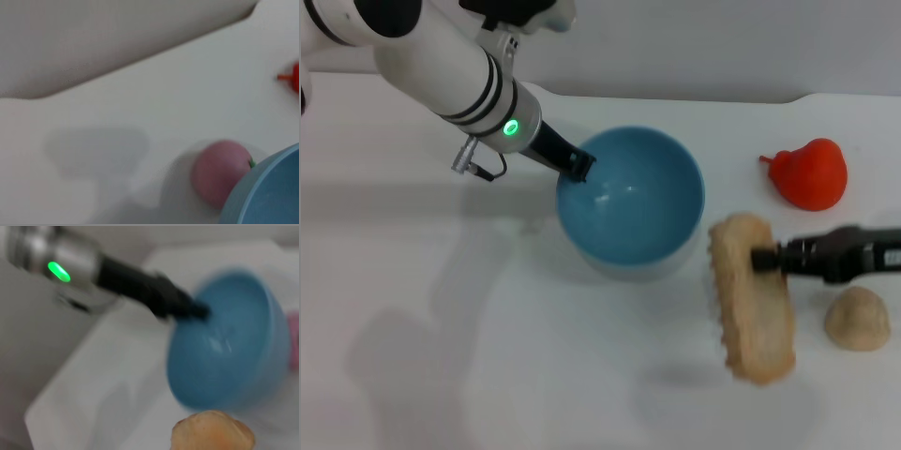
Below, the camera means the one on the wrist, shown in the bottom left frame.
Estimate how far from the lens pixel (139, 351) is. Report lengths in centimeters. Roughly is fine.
59 centimeters.
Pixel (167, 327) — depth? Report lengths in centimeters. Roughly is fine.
58 centimeters.
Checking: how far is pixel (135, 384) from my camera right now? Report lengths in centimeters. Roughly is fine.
53 centimeters.
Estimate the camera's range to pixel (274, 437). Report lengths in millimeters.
331 millimeters.
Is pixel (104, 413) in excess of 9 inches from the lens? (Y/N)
Y.
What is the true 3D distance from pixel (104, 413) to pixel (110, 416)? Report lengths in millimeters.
19 millimeters.
